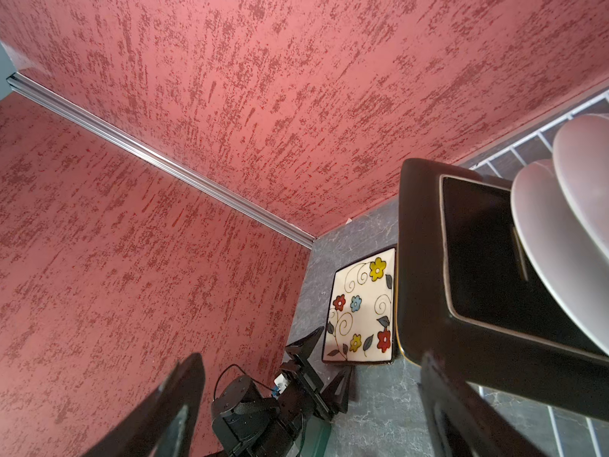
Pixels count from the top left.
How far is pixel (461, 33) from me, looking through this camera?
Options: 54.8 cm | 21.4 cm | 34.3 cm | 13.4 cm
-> 34.3 cm
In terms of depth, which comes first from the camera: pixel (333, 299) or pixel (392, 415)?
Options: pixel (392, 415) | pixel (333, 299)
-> pixel (392, 415)
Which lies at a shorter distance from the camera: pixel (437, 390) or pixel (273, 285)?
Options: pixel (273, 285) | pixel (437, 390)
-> pixel (437, 390)
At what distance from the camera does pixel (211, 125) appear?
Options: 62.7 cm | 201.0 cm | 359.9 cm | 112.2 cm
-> 62.7 cm
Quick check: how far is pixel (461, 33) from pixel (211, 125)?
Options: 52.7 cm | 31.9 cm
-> 52.7 cm
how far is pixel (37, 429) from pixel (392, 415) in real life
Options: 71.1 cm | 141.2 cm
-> 71.1 cm
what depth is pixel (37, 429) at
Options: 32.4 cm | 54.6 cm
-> 54.6 cm
